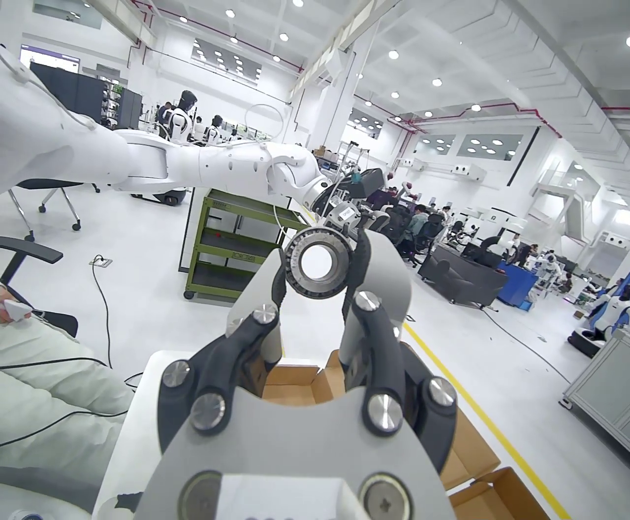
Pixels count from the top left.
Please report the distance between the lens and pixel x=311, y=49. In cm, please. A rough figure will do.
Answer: 537 cm.
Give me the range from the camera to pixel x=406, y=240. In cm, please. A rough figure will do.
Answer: 352 cm.
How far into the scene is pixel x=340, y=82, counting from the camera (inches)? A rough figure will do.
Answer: 176 in.
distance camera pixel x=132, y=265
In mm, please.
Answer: 1743 mm.
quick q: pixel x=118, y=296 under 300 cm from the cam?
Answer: Yes.
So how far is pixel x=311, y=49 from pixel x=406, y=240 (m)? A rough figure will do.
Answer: 5.13 m.
